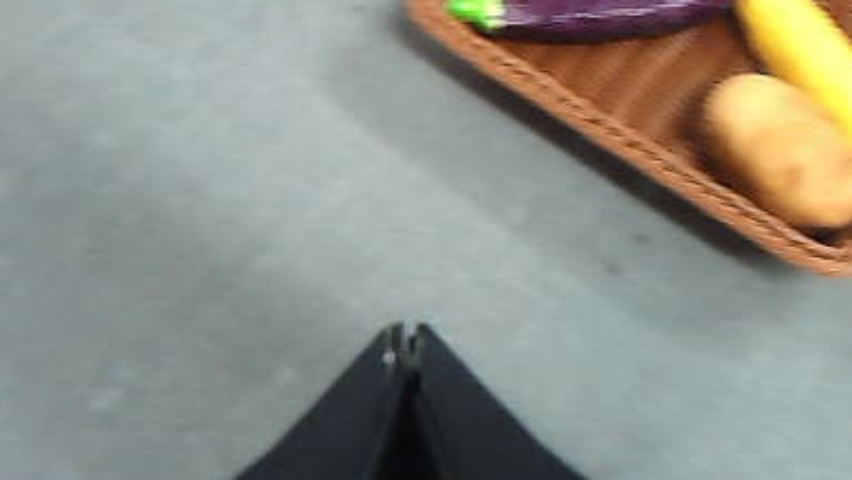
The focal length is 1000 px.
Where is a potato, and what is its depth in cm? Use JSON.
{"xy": [773, 142], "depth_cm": 50.3}
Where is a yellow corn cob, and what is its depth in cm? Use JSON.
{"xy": [798, 42], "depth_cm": 55.4}
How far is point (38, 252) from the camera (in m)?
0.589
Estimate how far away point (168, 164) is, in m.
0.613
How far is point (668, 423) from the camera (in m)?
0.494
